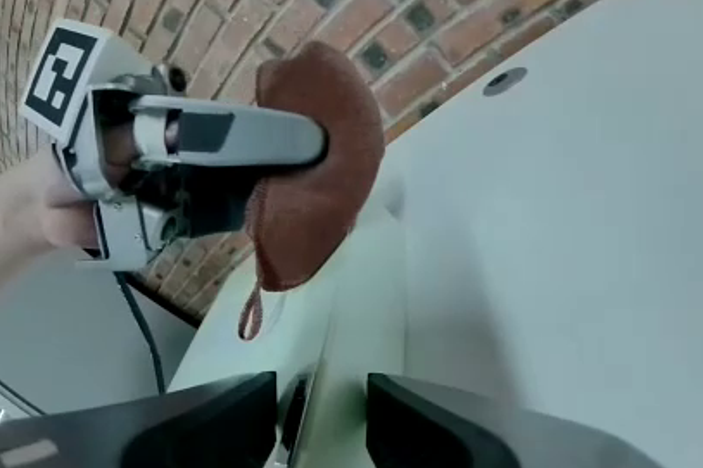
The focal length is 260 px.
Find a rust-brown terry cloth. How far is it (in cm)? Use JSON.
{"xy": [303, 213], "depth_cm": 15.1}
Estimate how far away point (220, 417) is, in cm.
6.2
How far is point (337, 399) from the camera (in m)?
0.101
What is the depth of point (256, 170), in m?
0.150
